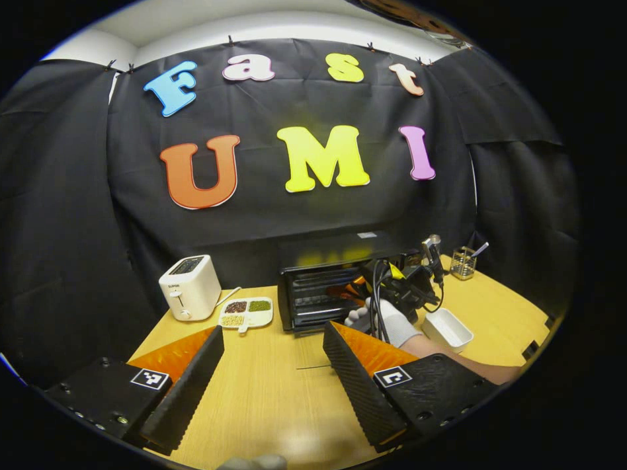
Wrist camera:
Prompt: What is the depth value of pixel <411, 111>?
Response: It's about 734 mm away.

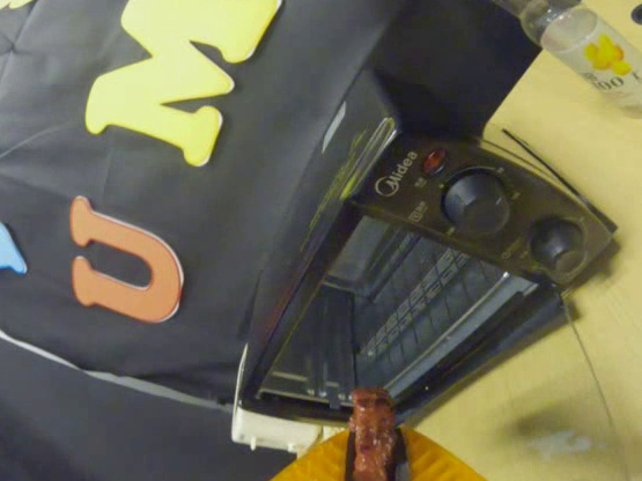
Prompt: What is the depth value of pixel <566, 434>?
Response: It's about 194 mm away.

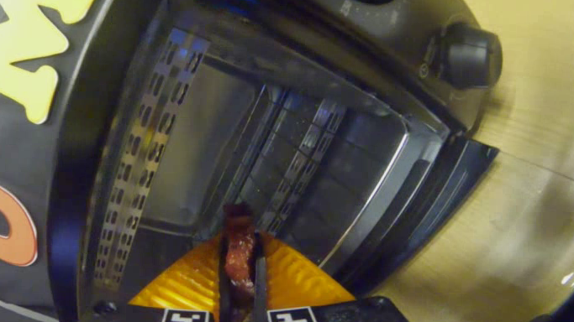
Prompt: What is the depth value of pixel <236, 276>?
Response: It's about 103 mm away.

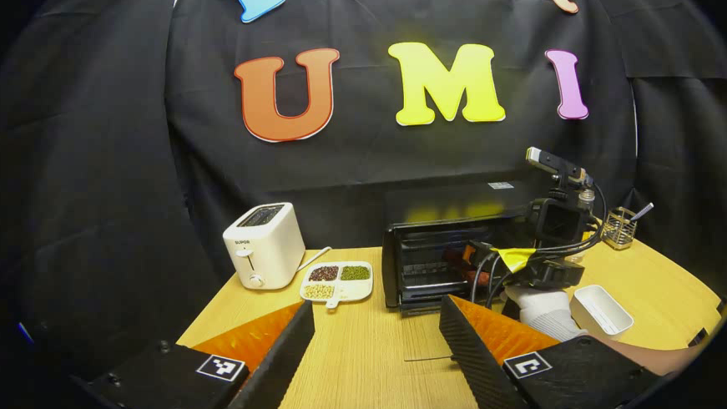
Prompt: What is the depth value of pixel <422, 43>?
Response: It's about 608 mm away.

